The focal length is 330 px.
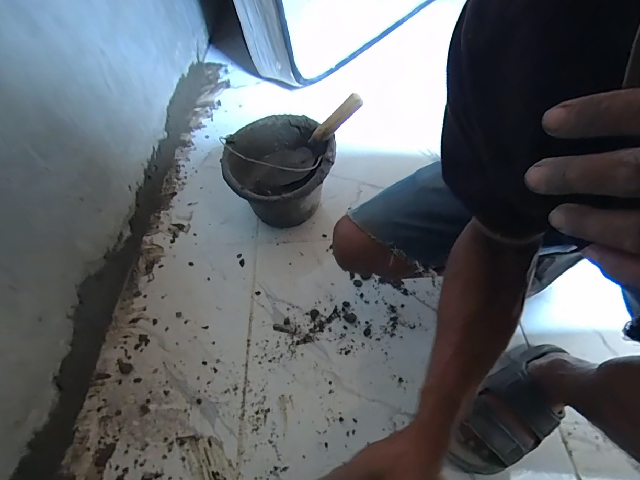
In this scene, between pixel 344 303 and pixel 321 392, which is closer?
pixel 321 392

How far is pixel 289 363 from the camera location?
598 mm

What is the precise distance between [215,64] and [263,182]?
2.156ft

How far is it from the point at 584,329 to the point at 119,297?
890mm

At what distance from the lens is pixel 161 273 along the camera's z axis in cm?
69.9

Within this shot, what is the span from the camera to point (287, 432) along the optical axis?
538 millimetres

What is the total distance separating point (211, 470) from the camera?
1.679 feet

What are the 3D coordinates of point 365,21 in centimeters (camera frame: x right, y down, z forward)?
(14.9, -71.8, 110.0)

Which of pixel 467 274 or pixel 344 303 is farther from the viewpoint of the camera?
pixel 344 303

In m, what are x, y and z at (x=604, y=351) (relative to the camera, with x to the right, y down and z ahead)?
(0.505, 0.198, 0.594)

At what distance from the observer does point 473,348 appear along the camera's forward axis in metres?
0.349

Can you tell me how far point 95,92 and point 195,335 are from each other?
0.463 m

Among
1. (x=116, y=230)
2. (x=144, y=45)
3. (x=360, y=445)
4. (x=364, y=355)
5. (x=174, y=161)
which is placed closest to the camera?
(x=360, y=445)

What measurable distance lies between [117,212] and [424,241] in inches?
23.00

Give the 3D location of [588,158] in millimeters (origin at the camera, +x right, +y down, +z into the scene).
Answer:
(119, -36, 148)

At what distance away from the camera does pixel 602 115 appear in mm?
137

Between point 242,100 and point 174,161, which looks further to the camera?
point 242,100

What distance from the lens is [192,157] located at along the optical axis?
90.7cm

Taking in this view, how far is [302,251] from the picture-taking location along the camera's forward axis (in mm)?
729

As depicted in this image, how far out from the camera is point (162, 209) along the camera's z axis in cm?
79.6

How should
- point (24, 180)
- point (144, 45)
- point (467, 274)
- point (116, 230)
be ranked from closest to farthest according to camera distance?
point (467, 274) < point (24, 180) < point (116, 230) < point (144, 45)

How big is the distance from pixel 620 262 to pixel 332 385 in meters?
0.499

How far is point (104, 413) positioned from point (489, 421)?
23.75 inches
